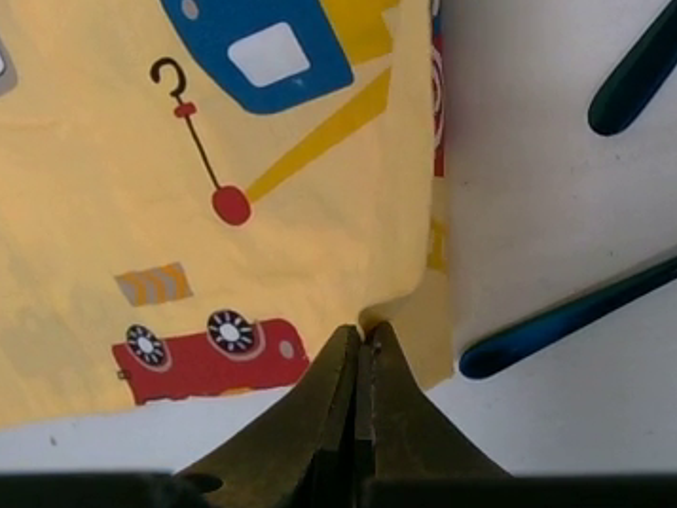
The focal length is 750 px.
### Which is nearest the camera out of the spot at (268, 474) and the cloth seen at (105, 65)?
Should be the spot at (268, 474).

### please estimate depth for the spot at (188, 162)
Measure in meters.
The depth is 0.26 m.

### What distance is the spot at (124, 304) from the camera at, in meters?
The spot at (124, 304) sits about 0.30 m away.

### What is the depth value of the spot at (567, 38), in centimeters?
The spot at (567, 38) sits about 18 cm away.

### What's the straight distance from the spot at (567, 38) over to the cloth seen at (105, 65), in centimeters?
They're about 15 cm apart.

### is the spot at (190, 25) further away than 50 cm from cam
No

